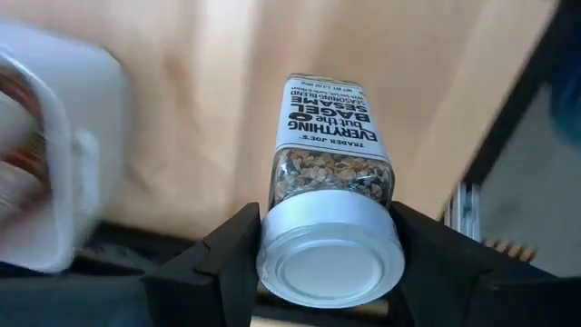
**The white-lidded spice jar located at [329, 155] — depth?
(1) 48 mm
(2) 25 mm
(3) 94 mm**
(3)

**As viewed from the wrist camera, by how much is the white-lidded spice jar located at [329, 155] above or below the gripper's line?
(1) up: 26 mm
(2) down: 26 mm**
(1)

